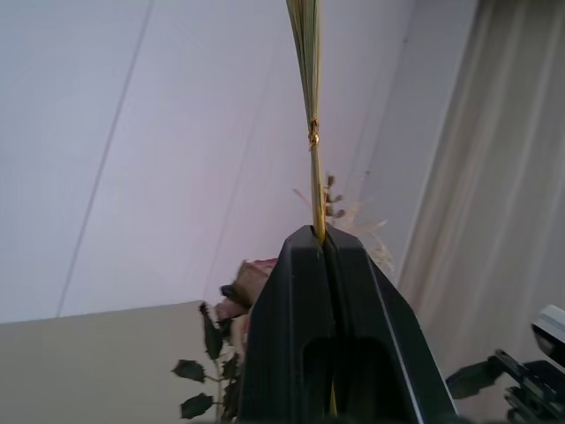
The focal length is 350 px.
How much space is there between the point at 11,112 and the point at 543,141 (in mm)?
1330

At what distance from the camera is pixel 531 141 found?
1.064 meters

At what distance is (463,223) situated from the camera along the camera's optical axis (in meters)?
1.159

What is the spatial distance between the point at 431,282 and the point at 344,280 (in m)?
1.264

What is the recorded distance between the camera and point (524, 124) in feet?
3.529

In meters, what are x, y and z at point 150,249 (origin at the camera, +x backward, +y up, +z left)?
(-0.826, -0.086, 0.315)

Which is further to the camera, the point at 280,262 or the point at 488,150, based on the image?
the point at 488,150

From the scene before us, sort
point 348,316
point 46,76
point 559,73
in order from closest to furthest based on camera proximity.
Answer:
point 348,316
point 46,76
point 559,73

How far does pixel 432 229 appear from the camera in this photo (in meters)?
1.213

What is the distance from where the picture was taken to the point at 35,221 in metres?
0.606

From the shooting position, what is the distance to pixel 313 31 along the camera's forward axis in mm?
87

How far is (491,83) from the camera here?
1.142m

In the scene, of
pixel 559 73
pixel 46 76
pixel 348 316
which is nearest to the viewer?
pixel 348 316

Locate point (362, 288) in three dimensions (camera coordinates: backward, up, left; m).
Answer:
(-0.068, -0.015, -0.016)

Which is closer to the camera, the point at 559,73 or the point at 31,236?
the point at 31,236

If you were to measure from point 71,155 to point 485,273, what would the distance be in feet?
3.883

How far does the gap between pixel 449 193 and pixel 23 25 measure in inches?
47.05

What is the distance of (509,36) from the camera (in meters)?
1.122

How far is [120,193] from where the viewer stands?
727 mm

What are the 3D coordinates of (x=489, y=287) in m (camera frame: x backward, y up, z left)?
(-1.101, -0.237, -0.661)

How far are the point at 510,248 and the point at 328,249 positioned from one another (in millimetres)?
1228

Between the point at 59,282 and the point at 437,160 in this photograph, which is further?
the point at 437,160

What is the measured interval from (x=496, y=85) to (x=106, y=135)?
117.1cm
